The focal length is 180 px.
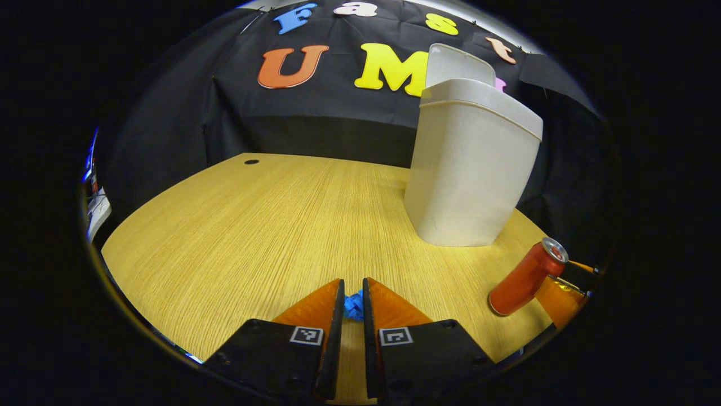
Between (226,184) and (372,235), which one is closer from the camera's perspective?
(372,235)

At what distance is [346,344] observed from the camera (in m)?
0.12

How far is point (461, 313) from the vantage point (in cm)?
15.2

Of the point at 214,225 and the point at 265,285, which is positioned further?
the point at 214,225

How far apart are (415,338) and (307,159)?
26.55 inches

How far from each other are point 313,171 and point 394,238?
0.35 metres

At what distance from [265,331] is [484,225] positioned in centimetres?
32.1

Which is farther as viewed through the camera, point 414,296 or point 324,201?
point 324,201

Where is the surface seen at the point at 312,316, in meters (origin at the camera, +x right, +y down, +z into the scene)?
(-0.028, 0.075, 0.088)

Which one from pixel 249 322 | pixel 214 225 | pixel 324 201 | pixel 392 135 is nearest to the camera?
pixel 249 322

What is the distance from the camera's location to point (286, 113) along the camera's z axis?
23.30 inches

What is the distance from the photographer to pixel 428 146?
266mm

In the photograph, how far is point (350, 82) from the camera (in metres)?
0.56

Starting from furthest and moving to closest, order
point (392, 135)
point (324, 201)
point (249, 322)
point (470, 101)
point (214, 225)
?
point (392, 135), point (324, 201), point (214, 225), point (470, 101), point (249, 322)

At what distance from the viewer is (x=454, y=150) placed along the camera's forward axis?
0.20 m

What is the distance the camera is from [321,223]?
0.954 feet

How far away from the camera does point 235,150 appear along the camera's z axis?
0.65 metres

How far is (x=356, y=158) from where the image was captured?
2.236 ft

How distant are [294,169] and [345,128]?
274 mm

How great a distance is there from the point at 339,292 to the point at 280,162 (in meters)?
0.57

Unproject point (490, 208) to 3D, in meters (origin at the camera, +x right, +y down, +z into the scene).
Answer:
(0.210, 0.002, 0.229)

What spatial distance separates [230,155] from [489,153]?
3.020 ft

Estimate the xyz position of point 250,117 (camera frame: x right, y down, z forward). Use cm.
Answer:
(-46.1, -43.8, 57.8)
